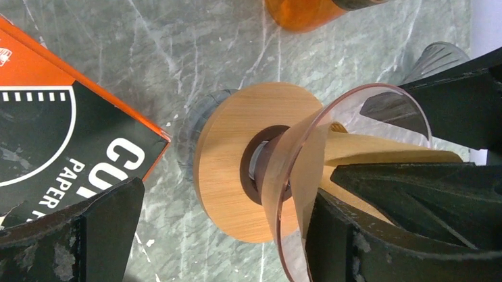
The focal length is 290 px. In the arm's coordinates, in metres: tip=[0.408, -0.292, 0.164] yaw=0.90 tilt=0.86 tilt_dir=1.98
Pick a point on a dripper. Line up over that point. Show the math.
Dripper: pixel (228, 167)
Where the gripper would land: (166, 154)
Error right in the picture ≈ 0.026 m
Error up in the picture ≈ -0.002 m
Picture right, in the arm's axes = (cos(yaw), sin(yaw)) = (cos(0.90), sin(0.90)) = (0.622, 0.783)
Picture up, in the arm's axes = (-sin(yaw), cos(yaw)) = (-0.783, 0.622)
Move = error right * picture right + error up * picture up = 0.026 * (0.622, 0.783) + (-0.002) * (-0.783, 0.622) = (0.018, 0.019) m
Target = tip + move = (0.408, -0.292) + (0.018, 0.019) = (0.426, -0.273) m
Distance to move = sqrt(0.018^2 + 0.019^2) = 0.026 m
Lined up before moving (within 0.02 m)? 0.026 >= 0.02, so no
